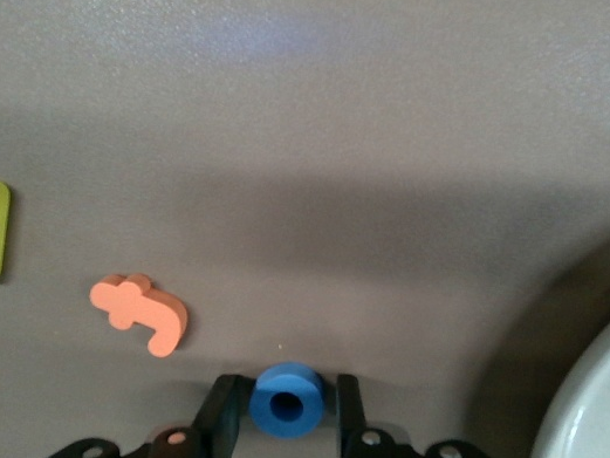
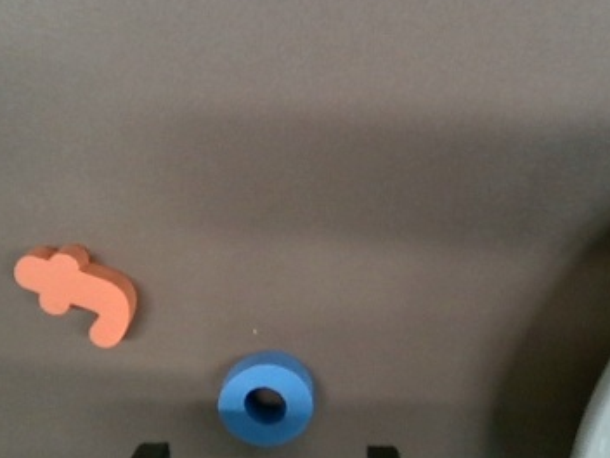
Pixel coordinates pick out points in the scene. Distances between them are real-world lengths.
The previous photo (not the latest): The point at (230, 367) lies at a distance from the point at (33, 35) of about 116 millimetres.
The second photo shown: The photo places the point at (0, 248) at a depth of 171 millimetres.
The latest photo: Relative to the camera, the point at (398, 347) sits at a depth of 180 millimetres.
